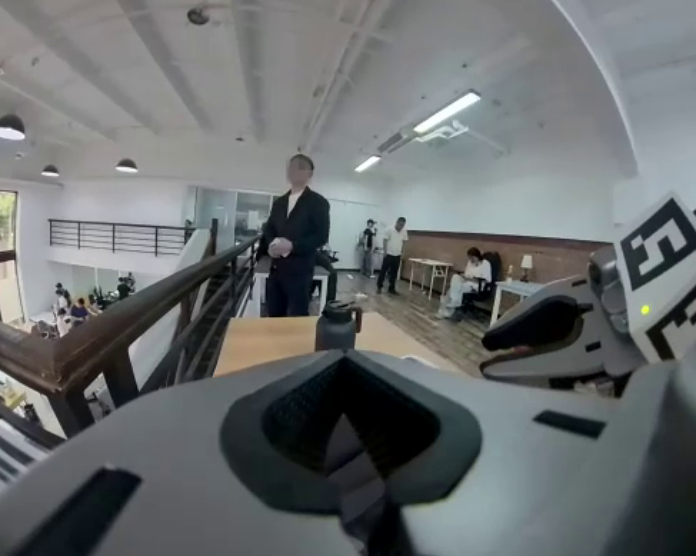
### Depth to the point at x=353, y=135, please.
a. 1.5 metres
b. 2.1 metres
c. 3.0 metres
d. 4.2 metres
d. 4.2 metres

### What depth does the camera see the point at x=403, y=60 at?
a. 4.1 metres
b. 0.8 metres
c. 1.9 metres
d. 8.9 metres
c. 1.9 metres

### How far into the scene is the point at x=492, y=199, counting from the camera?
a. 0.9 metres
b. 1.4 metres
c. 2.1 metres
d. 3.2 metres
d. 3.2 metres

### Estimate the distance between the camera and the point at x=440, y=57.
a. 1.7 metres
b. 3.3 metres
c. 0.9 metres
a. 1.7 metres

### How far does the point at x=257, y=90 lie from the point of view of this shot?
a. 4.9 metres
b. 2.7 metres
b. 2.7 metres

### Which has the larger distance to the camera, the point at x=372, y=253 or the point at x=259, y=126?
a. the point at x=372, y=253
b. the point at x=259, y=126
a. the point at x=372, y=253

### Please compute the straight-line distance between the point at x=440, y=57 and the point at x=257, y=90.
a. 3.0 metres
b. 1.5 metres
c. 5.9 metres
a. 3.0 metres

